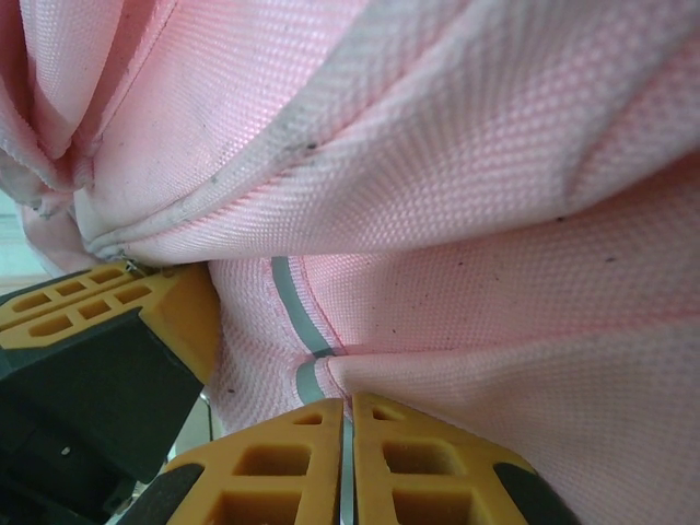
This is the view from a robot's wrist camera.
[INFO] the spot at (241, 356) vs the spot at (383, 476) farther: the spot at (241, 356)
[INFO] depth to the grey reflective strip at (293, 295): 99 mm
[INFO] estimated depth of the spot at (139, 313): 118 mm
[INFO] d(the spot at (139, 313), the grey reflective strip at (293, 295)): 49 mm
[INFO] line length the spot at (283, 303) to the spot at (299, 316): 5 mm
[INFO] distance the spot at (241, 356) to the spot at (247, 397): 12 mm
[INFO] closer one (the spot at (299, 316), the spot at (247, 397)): the spot at (299, 316)
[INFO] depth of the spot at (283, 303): 103 mm
